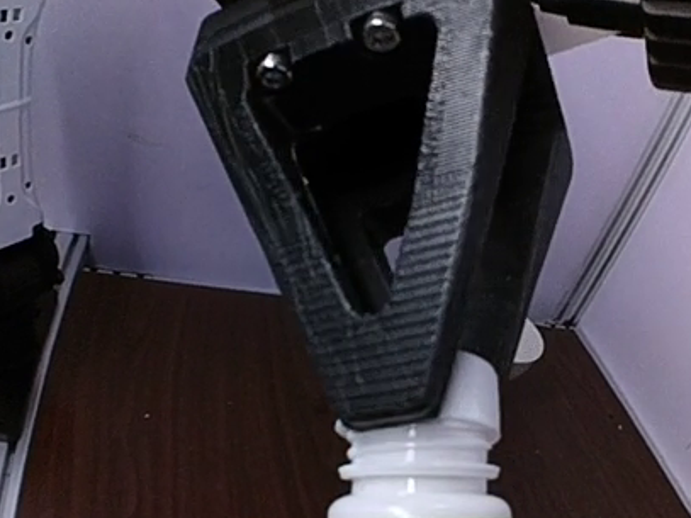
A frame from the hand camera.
measured depth of the spot at pixel (488,294): 0.105 m
the spot at pixel (488,294)–the spot at pixel (622,517) distance: 0.576 m
d_depth(the spot at pixel (174,372), the spot at pixel (387,512)): 0.474 m
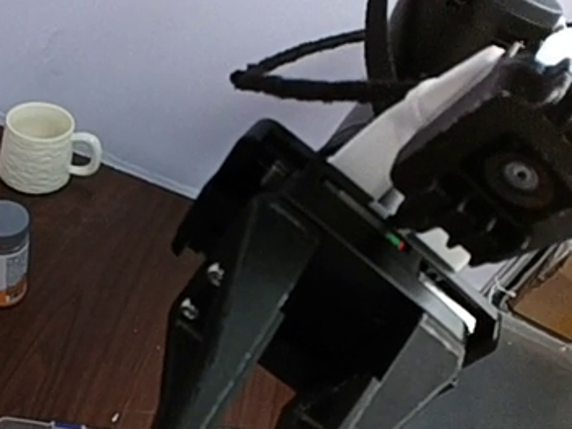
measured depth of the grey-capped amber bottle at (0,252): 0.468 m
the spot at pixel (541,405)–the spot at pixel (176,179) distance: 0.652 m
d_depth(the spot at pixel (541,405), the spot at pixel (489,98)): 0.637 m
